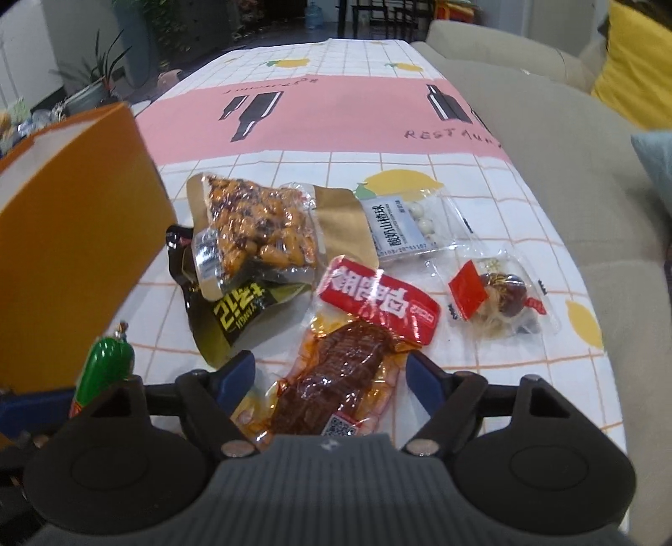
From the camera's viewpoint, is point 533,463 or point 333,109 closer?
point 533,463

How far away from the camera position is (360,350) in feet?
0.476

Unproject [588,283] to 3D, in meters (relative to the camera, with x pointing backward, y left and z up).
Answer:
(-0.188, -0.204, 0.002)

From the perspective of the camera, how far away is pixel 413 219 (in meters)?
0.196

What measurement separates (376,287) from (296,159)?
0.170m

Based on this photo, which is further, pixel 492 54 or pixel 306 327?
pixel 492 54

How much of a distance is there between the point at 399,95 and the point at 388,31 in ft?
11.930

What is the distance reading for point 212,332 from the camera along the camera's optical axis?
155 millimetres

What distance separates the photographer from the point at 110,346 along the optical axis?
9.7 centimetres

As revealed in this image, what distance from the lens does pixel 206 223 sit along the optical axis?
0.536 feet

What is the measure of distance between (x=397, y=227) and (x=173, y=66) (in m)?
3.078

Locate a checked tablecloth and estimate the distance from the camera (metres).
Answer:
(482, 348), 0.154 metres

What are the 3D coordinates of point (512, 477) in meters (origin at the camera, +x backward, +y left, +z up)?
(-0.041, -0.032, -0.034)

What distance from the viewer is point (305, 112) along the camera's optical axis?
340mm

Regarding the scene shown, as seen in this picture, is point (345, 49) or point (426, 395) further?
point (345, 49)

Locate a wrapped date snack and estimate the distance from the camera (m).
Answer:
(495, 297), 0.140 m

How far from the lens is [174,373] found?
15.5 cm

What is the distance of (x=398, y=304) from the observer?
6.19 inches

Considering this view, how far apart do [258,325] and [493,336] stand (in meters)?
0.131

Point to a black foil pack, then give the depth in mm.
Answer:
(235, 310), 152 mm
